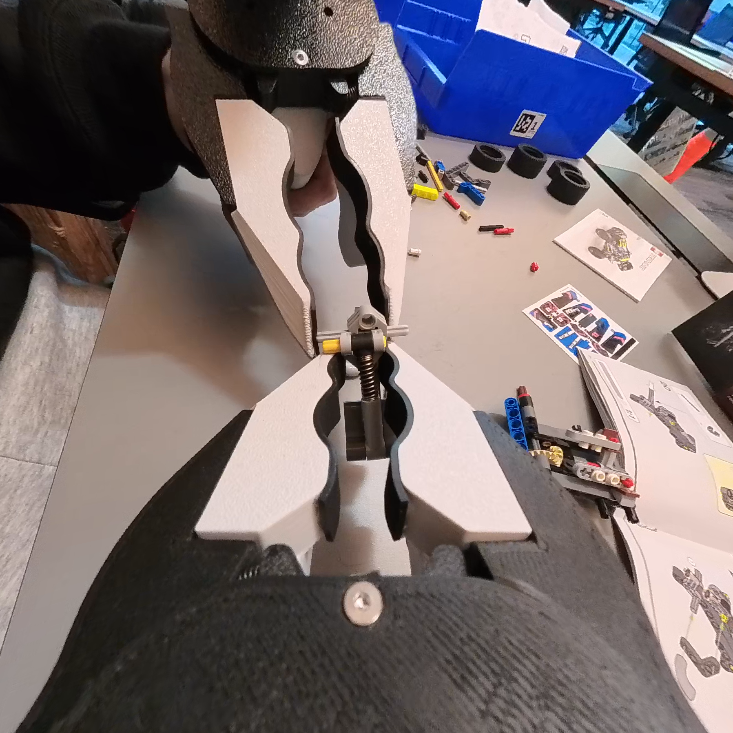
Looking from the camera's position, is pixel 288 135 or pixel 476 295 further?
pixel 476 295

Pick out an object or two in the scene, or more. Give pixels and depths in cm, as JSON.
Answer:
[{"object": "dark shock absorber", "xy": [369, 428], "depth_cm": 12.9}, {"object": "leaflet", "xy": [611, 254], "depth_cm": 37.1}, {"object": "sticker sheet", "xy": [577, 322], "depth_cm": 29.0}, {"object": "yellow axle", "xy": [331, 345], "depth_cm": 12.1}]

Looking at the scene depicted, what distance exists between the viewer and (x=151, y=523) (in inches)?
2.47

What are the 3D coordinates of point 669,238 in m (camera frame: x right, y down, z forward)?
(0.401, -0.166, 0.445)

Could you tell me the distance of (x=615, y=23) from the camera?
4222 mm

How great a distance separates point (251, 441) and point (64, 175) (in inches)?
10.37

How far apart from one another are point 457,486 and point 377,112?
0.502ft

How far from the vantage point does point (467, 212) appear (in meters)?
0.35

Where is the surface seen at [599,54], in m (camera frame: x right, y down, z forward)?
(0.348, -0.463, 0.510)

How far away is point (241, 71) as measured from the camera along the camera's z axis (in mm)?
128

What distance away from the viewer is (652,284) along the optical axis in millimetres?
362

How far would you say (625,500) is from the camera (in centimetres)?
17.2

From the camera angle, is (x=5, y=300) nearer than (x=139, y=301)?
No

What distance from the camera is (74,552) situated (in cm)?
12.3

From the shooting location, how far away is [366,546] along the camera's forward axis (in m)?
0.15

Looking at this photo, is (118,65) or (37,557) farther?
(118,65)

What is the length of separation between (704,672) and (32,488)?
1.169 ft

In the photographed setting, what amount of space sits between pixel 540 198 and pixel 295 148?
367 millimetres
